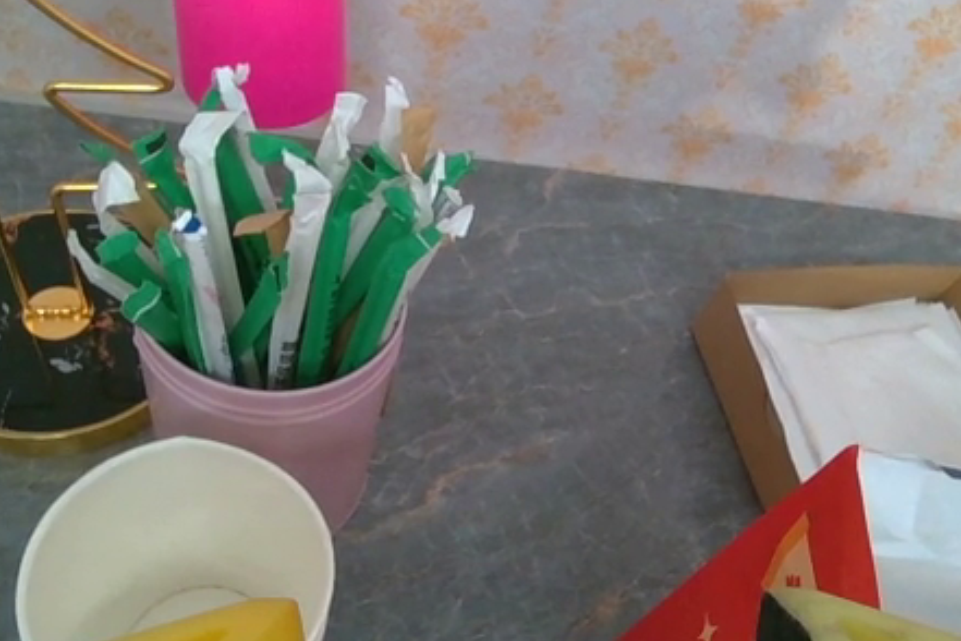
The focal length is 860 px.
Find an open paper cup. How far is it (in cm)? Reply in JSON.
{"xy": [175, 559], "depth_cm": 32.1}
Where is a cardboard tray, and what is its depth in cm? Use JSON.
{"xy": [733, 341], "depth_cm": 54.9}
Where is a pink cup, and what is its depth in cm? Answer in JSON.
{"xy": [275, 417], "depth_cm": 32.9}
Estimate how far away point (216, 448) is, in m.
0.28
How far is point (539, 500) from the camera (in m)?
0.49
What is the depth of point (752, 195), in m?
0.71
